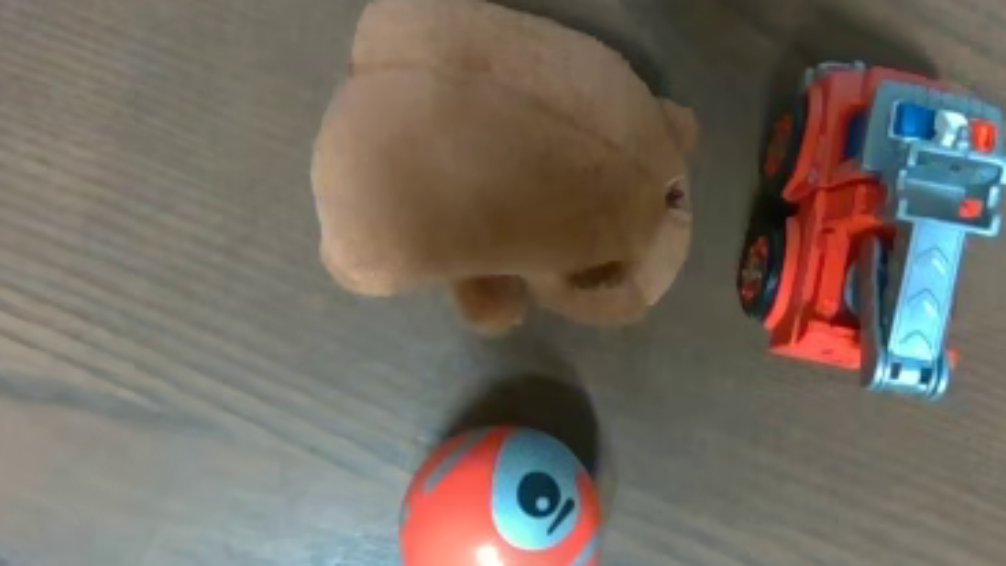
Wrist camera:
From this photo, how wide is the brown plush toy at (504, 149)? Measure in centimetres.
10.1 cm

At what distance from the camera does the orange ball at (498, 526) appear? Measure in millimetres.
235 mm

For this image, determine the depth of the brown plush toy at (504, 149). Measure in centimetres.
21.4 cm

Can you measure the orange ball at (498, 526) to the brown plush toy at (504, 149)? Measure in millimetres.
97 mm

